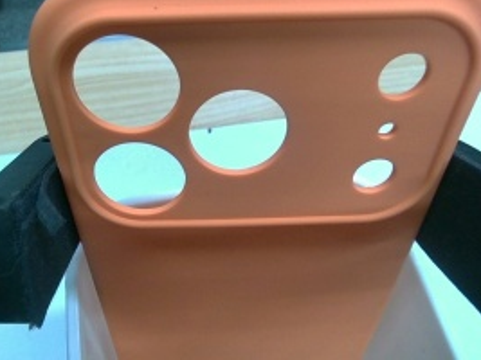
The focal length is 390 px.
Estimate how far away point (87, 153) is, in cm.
7.4
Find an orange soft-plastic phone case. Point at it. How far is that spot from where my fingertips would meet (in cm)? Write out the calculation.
Where the fingertips would meet: pixel (235, 170), depth ≈ 11.4 cm
Orange soft-plastic phone case: pixel (245, 272), depth ≈ 9.0 cm
Ahead = object depth - fingertip depth = 9.0 - 11.4 = -2.4 cm
Right of the fingertips ≈ 0.1 cm
Down from the fingertips ≈ 2.2 cm
Straight-line distance = sqrt(ahead^2 + right^2 + down^2) = sqrt((-2.4)^2 + 0.1^2 + 2.2^2) = 3.3 cm
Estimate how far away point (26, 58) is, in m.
0.290
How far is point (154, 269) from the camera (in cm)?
8.9
